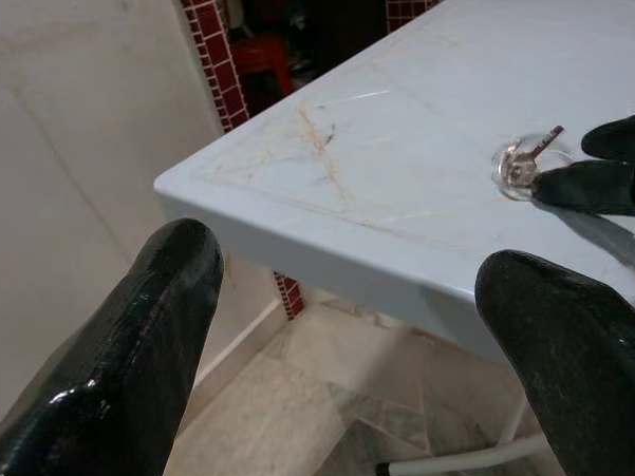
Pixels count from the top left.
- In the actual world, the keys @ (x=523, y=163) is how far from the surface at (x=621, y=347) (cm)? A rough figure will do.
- 25 cm
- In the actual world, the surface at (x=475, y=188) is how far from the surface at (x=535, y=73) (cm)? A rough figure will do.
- 21 cm
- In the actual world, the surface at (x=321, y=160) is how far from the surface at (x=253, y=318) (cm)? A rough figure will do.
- 78 cm
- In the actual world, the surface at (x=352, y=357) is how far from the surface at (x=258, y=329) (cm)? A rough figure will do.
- 24 cm
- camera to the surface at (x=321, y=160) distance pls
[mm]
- 347 mm
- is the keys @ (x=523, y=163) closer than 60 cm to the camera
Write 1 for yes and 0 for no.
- 1
